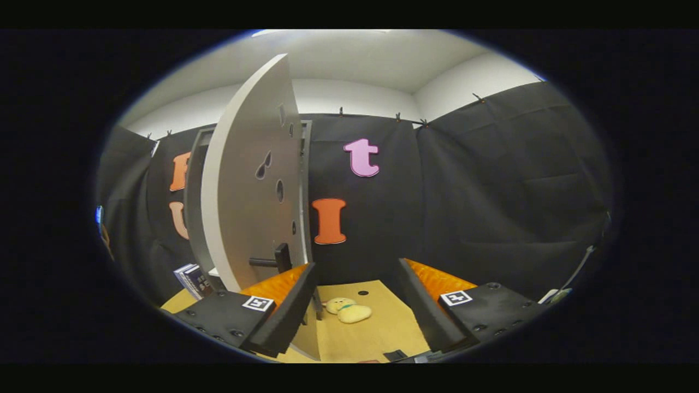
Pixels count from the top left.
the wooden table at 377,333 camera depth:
46.8 cm
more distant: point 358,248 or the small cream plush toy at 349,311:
point 358,248
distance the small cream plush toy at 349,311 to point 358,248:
41.7 cm
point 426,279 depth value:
11.1 cm
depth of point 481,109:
62.0 cm
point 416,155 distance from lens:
100.7 cm
